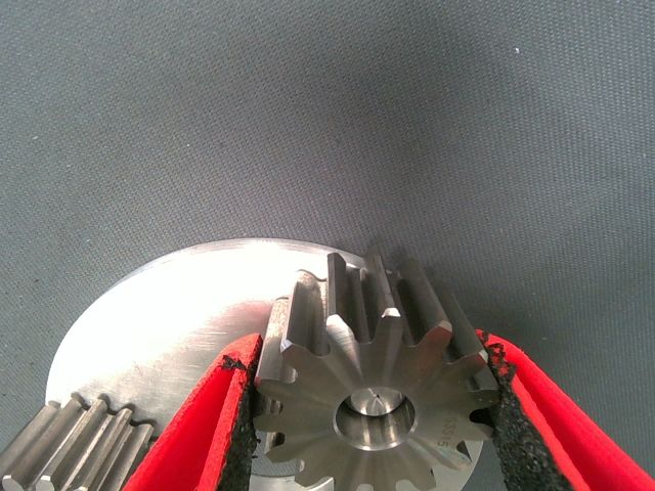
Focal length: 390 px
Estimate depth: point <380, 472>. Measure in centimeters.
8.3 cm
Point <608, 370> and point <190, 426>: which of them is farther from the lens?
Point <608, 370>
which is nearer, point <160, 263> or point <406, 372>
Point <406, 372>
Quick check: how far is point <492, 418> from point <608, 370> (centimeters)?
7.3 cm
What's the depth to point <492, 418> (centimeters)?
8.1 cm
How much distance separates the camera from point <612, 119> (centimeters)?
9.6 cm
